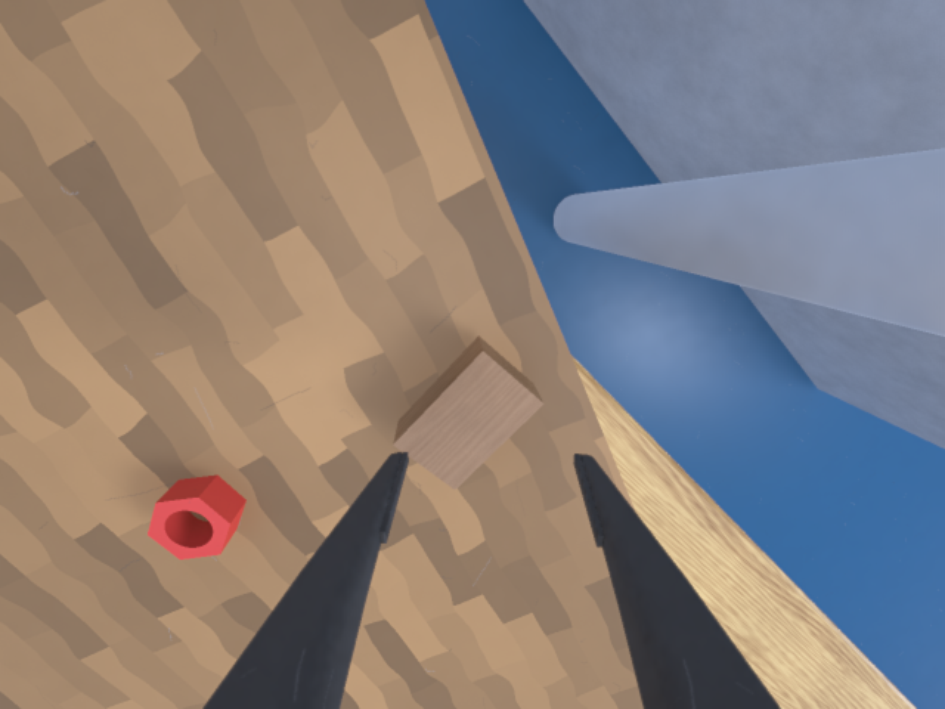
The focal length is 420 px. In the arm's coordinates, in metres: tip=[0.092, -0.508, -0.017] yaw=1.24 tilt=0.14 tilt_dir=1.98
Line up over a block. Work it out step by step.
Block: pixel (467, 414)
Spot straight below the gripper: (482, 413)
Gap right in the image ≈ -0.006 m
Gap up in the image ≈ 0.000 m
Image right, in the arm's axes = (cos(yaw), sin(yaw)) = (cos(1.24), sin(1.24)) = (0.325, 0.946)
Image up, in the arm's axes = (-sin(yaw), cos(yaw)) = (-0.946, 0.325)
Move = gap right · image right + gap up · image up = -0.006 · (0.325, 0.946) + 0.000 · (-0.946, 0.325) = (-0.002, -0.006) m
Goal = tip + move = (0.092, -0.508) + (-0.002, -0.006) = (0.090, -0.514) m
Distance to move = √((-0.002)² + (-0.006)²) = 0.006 m
Lined up to begin with (within 0.02 m)? 0.006 < 0.02, so yes
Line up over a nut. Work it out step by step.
Nut: pixel (189, 528)
Spot straight below the gripper: (482, 413)
Gap right in the image ≈ -0.140 m
Gap up in the image ≈ -0.061 m
Image right, in the arm's axes = (cos(yaw), sin(yaw)) = (cos(1.24), sin(1.24)) = (0.325, 0.946)
Image up, in the arm's axes = (-sin(yaw), cos(yaw)) = (-0.946, 0.325)
Move = gap right · image right + gap up · image up = -0.140 · (0.325, 0.946) + (-0.061) · (-0.946, 0.325) = (0.012, -0.152) m
Goal = tip + move = (0.092, -0.508) + (0.012, -0.152) = (0.104, -0.660) m
Distance to move = √(0.012² + (-0.152)²) = 0.152 m
Lined up to begin with (within 0.02 m)? 0.152 ≥ 0.02, so no
